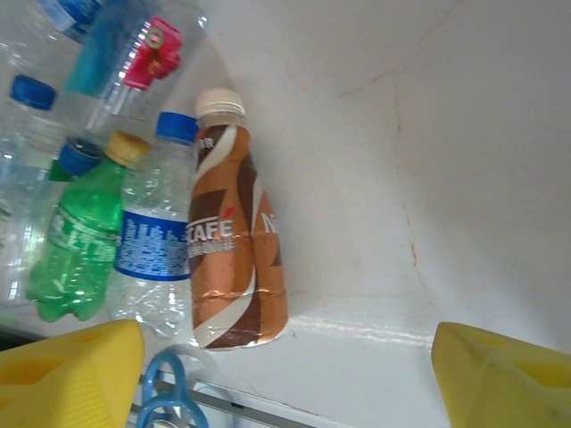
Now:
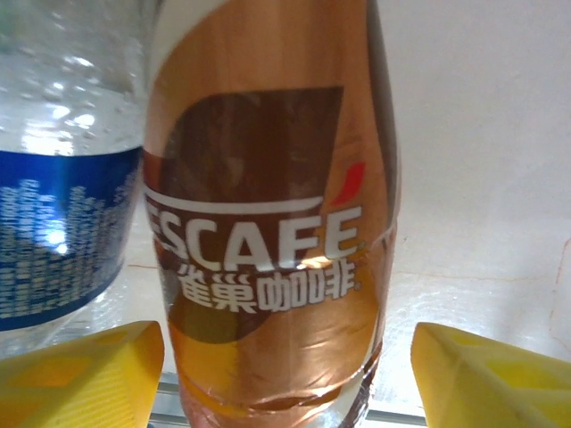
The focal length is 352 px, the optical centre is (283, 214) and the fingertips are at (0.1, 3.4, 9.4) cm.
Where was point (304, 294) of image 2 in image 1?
[215, 248]
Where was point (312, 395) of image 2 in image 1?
[224, 294]
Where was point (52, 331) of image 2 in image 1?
[157, 287]
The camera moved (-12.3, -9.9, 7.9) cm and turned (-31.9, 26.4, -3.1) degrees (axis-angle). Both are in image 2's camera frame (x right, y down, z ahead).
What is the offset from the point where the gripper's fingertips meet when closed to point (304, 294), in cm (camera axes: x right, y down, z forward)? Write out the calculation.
Same point in image 1: (215, 248)
Lens distortion: small
Without the rotation = (215, 248) rotated by (31.9, -26.4, 3.1) degrees = (-11, 4)
Parallax in x = -11 - 304 = -315 px
Pixels from centre = -11 - 283 = -294 px
Depth = (focal length × move right - pixels from centre × move ahead) / parallax = (352 × (-12.3) - (-294) × 7.9) / (-315) = (-4329.6 - (-2322.6)) / (-315) = -2007 / (-315) = 6.4 cm
Right of the camera = (x - centre x) × depth / focal length = (304 - 283) × 6.4 / 352 = 0.4 cm
Down from the camera = (y - centre y) × depth / focal length = (294 - 214) × 6.4 / 352 = 1.5 cm
From the fingertips = (right, down, depth) - fingertips = (0.4, 1.5, 6.4) - (0.1, 3.4, 9.4) = (0.3, -1.9, -3.0) cm
Would closing now pinch that exact spot? no
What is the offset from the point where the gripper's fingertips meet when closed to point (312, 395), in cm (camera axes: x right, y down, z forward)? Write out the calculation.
Same point in image 1: (224, 294)
Lens distortion: small
Without the rotation = (224, 294) rotated by (31.9, -26.4, 3.1) degrees = (17, 73)
Parallax in y = 73 - 395 = -322 px
Pixels from centre = 73 - 214 = -141 px
Depth = (focal length × move down - pixels from centre × move ahead) / parallax = (352 × (-9.9) - (-141) × 7.9) / (-322) = (-3484.8 - (-1113.9)) / (-322) = -2370.9 / (-322) = 7.4 cm
Right of the camera = (x - centre x) × depth / focal length = (312 - 283) × 7.4 / 352 = 0.6 cm
Down from the camera = (y - centre y) × depth / focal length = (395 - 214) × 7.4 / 352 = 3.8 cm
From the fingertips = (right, down, depth) - fingertips = (0.6, 3.8, 7.4) - (0.1, 3.4, 9.4) = (0.5, 0.4, -2.0) cm
Would closing now pinch that exact spot? yes
